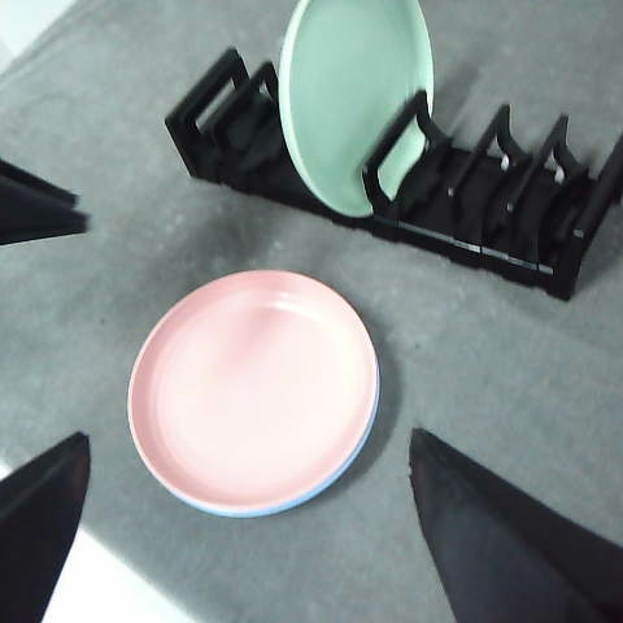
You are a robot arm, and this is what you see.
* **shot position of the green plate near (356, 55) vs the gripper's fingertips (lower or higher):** higher
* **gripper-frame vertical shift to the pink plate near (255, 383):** down by 0.159 m
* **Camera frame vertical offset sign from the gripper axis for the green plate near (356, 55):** up
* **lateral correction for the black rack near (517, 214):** right
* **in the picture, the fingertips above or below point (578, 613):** above
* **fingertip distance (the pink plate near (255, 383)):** 0.360 m
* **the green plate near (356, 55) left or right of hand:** right
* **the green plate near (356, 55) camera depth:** 0.488 m
